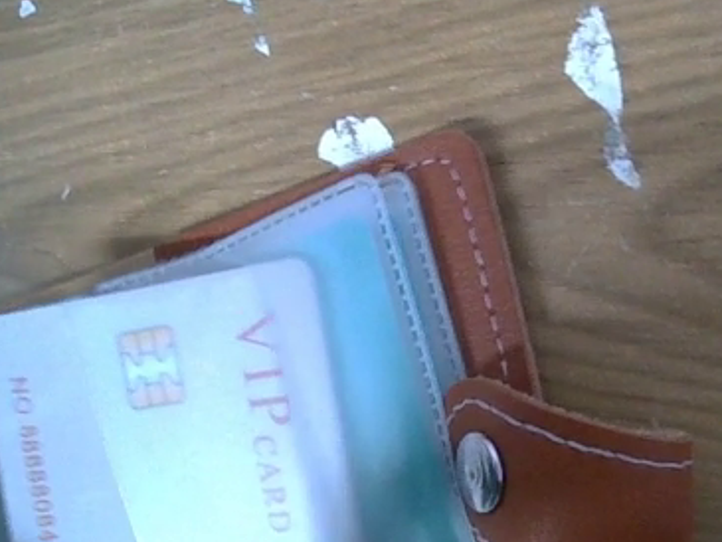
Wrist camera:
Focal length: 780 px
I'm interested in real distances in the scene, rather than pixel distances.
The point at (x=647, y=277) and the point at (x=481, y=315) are 0.021 metres apart.
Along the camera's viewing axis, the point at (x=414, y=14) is 0.110 metres out.
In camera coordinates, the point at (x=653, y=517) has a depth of 0.080 metres.
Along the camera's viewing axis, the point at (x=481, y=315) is 0.098 metres out.
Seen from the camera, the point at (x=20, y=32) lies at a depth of 0.155 metres.
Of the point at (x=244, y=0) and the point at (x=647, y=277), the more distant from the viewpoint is the point at (x=244, y=0).
